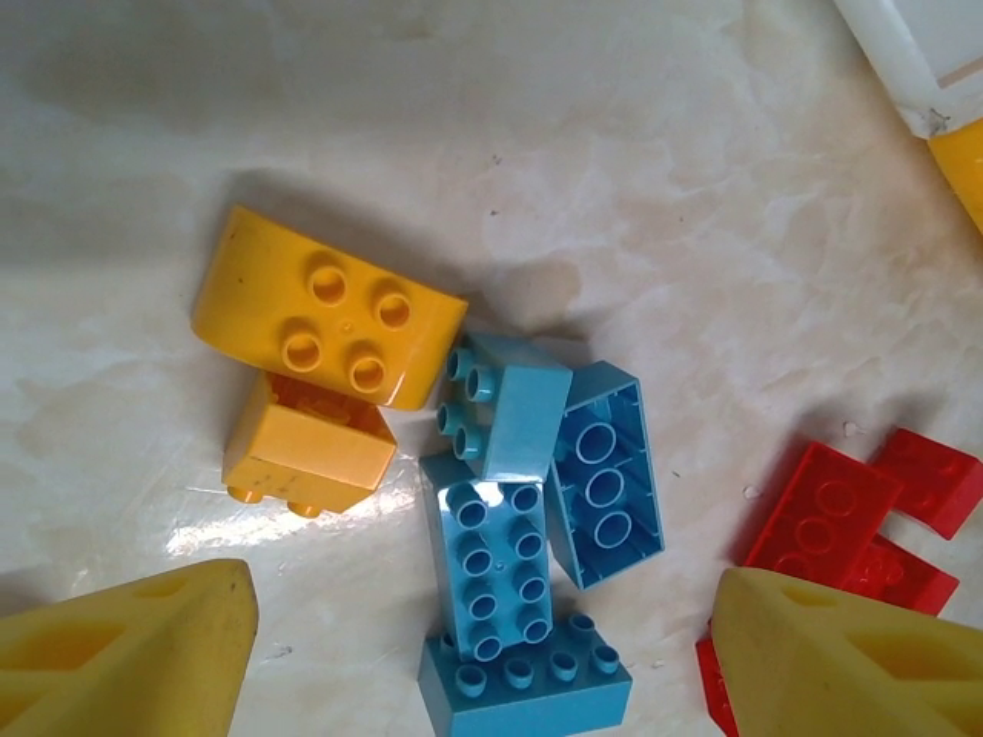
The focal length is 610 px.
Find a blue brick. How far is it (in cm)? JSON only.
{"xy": [602, 505], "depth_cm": 18.2}
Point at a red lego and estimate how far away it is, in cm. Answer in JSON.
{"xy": [940, 476], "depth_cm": 23.4}
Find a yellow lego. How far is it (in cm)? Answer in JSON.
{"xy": [292, 306], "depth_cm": 13.5}
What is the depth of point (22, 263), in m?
0.132
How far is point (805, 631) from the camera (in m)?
0.070
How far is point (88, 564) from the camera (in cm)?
15.6
